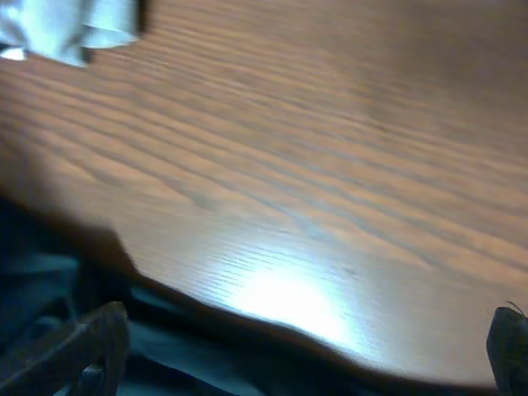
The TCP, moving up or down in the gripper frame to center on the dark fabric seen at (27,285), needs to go 107 millimeters down.
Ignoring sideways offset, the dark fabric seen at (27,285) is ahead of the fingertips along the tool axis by 157 millimeters.
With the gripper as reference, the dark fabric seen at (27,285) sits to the left.
